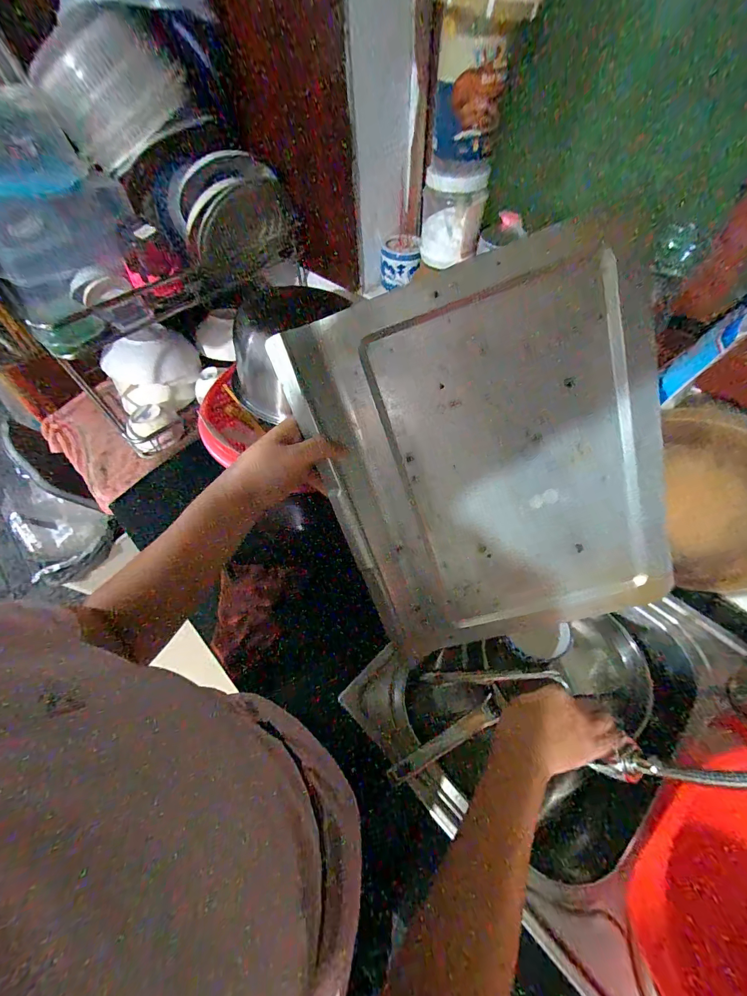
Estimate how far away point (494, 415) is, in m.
0.37
